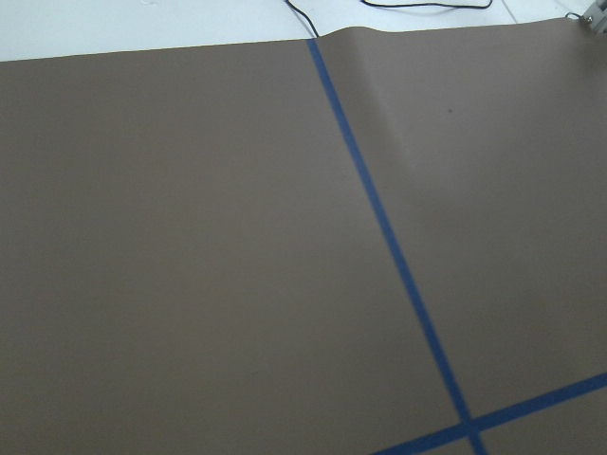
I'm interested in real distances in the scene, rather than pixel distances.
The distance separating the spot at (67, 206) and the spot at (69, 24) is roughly 33.2cm.
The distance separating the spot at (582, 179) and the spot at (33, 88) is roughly 53.3cm.
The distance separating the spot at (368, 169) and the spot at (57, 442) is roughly 32.2cm.
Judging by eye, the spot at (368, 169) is 41.1cm from the camera.
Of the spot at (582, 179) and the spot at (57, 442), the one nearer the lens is the spot at (57, 442).
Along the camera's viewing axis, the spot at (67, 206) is 35.8cm out.
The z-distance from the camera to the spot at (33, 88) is 39.8cm.
